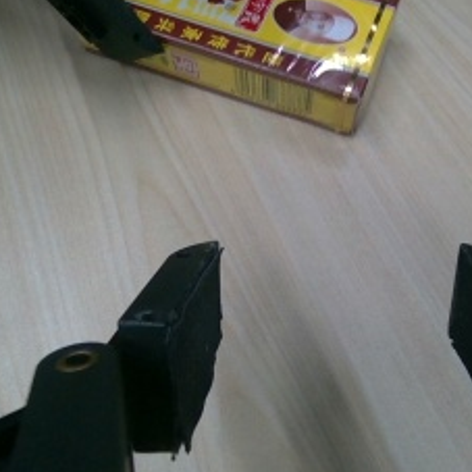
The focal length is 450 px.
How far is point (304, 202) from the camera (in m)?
0.168
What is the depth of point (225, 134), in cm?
17.9
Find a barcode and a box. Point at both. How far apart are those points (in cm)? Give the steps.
Barcode: pixel (285, 96), depth: about 17.3 cm
Box: pixel (281, 48), depth: about 16.8 cm
Offset across the image: about 1.6 cm
Depth offset = 17.3 - 16.8 = 0.5 cm
Distance = sqrt(offset across the image^2 + depth offset^2) = sqrt(1.6^2 + 0.5^2) = 1.7 cm
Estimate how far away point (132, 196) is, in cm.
16.7
